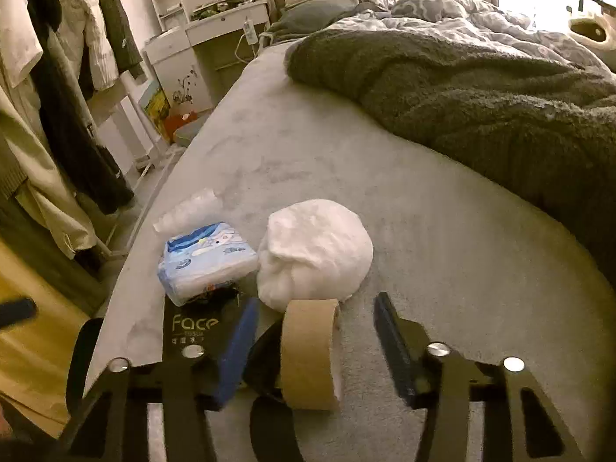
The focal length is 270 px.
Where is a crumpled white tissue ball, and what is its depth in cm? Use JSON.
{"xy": [316, 257], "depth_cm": 13.7}
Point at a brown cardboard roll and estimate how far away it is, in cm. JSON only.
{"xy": [312, 354], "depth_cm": 9.5}
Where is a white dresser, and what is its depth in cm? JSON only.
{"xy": [211, 21], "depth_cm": 109.9}
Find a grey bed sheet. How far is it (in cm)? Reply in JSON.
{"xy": [447, 240], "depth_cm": 16.9}
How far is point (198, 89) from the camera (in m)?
1.410
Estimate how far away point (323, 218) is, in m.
0.157
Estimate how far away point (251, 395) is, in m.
0.124
